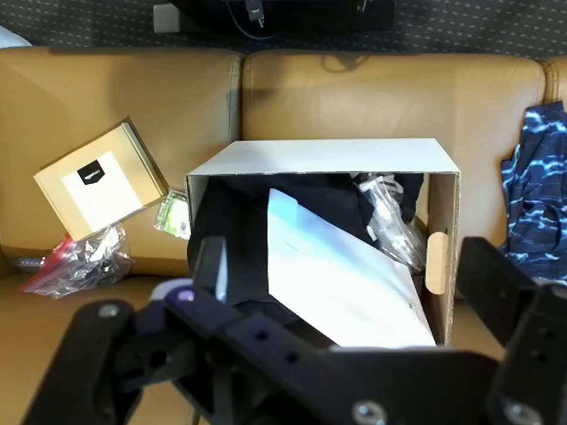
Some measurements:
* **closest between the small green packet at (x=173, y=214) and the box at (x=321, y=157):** box
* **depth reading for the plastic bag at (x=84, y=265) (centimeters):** 95.3
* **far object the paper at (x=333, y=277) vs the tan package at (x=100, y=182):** tan package
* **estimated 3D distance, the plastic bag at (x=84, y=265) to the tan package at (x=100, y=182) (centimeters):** 20.7
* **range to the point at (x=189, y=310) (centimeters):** 10.9
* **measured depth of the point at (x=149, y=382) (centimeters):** 11.3
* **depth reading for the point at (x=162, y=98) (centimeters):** 87.6
